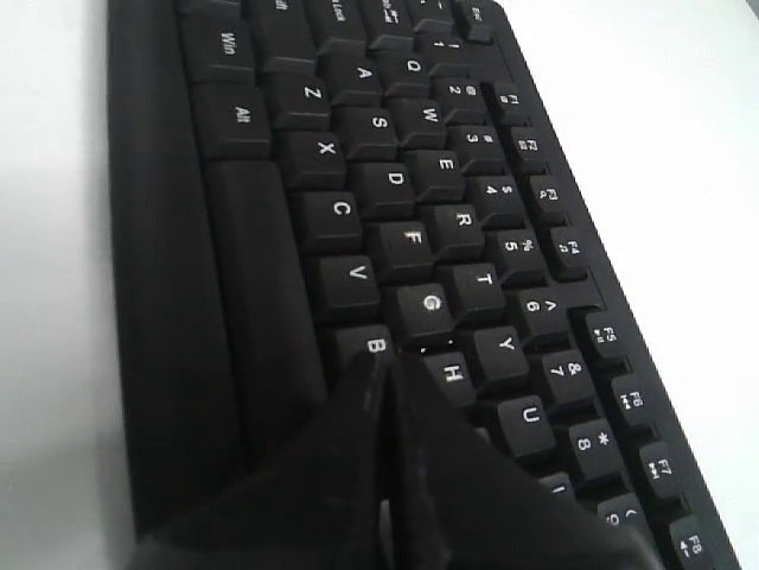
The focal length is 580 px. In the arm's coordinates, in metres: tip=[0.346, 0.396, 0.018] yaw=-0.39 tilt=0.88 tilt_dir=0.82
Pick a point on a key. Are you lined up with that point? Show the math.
Key: pixel (367, 78)
Spot straight below the gripper: (364, 434)
Error right in the picture ≈ 0.000 m
Error up in the picture ≈ 0.105 m
Picture right, in the arm's axes = (cos(yaw), sin(yaw)) = (cos(-0.39), sin(-0.39)) = (0.925, -0.380)
Picture up, in the arm's axes = (-sin(yaw), cos(yaw)) = (0.380, 0.925)
Move = error right × picture right + error up × picture up = 0.000 × (0.925, -0.380) + 0.105 × (0.380, 0.925) = (0.040, 0.097) m
New position = tip + move = (0.346, 0.396) + (0.040, 0.097) = (0.386, 0.493) m
Distance to move = √(0.040² + 0.097²) = 0.105 m
Lined up (within 0.02 m)? 0.105 ≥ 0.02, so no
